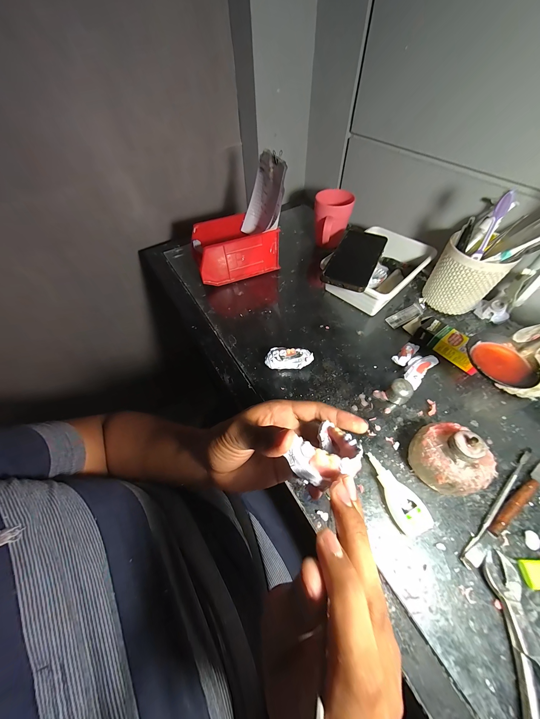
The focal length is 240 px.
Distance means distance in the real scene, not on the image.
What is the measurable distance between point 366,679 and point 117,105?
0.75 m

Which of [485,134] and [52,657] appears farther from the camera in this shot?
[485,134]

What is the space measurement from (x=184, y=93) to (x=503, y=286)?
27.54 inches

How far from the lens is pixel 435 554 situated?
255 mm

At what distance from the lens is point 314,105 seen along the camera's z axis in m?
0.57

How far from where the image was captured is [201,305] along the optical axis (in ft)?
1.57

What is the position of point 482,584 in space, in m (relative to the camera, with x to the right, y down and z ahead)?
(0.210, 0.223, 0.241)

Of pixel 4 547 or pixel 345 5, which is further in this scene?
pixel 345 5

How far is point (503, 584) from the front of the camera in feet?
0.77

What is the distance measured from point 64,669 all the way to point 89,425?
0.26m

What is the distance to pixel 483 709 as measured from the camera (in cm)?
20.0

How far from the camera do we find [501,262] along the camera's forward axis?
0.35 metres

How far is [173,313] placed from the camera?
0.80 m

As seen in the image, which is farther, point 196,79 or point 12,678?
point 196,79

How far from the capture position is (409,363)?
1.216ft

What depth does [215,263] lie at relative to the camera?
462 millimetres

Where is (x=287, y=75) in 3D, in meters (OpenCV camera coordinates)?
(0.037, -0.596, 0.509)

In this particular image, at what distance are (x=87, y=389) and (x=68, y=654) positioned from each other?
789 mm

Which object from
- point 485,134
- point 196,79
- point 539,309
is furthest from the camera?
point 485,134

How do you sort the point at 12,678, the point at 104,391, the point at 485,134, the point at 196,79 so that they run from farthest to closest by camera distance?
the point at 104,391 → the point at 485,134 → the point at 196,79 → the point at 12,678

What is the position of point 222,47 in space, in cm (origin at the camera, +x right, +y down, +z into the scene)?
(-9.4, -60.9, 47.5)

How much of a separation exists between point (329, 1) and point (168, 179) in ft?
1.48

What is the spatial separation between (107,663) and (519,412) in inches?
19.86
